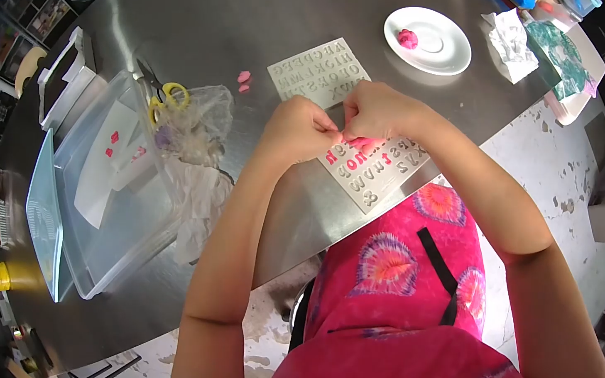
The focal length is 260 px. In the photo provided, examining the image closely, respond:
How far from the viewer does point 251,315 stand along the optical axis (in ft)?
3.486

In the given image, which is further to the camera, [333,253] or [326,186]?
[333,253]

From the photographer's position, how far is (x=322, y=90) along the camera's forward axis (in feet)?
1.092

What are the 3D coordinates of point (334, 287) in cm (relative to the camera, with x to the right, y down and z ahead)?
(5.1, 16.6, 40.7)

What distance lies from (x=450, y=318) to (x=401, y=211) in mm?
259

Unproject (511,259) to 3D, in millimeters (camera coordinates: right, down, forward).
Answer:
(231, 83, 207)

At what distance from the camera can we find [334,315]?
1.149 feet

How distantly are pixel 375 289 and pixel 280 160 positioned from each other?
25.8 cm

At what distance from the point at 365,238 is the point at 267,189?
247mm

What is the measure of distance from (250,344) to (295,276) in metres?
0.445

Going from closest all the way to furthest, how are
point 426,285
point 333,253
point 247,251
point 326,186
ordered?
point 247,251
point 326,186
point 426,285
point 333,253

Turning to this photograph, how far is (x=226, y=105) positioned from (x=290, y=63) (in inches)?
4.35

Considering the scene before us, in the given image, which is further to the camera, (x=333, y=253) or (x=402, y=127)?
(x=333, y=253)

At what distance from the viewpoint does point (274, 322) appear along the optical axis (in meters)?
1.058

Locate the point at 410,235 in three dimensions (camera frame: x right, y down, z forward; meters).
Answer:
(0.214, 0.095, 0.472)

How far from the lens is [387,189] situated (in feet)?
1.005

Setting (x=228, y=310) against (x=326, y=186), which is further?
(x=326, y=186)

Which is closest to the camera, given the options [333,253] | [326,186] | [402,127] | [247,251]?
[402,127]

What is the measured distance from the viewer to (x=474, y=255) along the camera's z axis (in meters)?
0.405

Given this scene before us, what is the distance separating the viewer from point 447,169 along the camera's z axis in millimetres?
218

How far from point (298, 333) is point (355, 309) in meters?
0.196

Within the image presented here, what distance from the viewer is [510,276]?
20.5 centimetres

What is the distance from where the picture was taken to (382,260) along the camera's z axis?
0.410 metres
